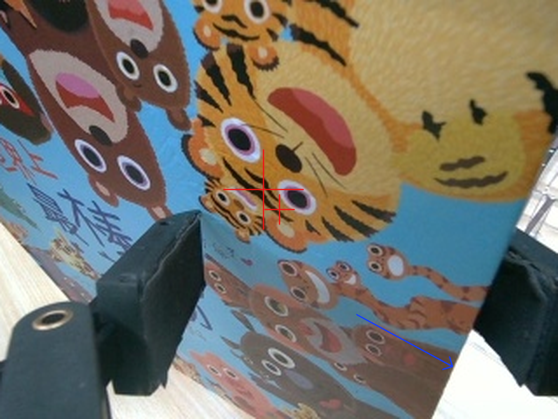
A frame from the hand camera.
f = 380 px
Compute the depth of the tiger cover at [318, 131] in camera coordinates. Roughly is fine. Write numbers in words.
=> six centimetres
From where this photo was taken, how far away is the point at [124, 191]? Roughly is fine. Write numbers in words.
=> twelve centimetres
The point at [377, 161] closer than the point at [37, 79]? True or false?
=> true
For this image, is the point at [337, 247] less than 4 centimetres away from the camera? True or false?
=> false
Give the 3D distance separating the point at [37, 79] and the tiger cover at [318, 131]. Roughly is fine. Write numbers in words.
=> eight centimetres
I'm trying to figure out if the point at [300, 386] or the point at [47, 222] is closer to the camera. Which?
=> the point at [300, 386]
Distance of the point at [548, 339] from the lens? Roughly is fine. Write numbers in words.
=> six centimetres
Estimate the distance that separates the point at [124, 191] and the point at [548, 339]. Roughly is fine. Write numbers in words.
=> eleven centimetres
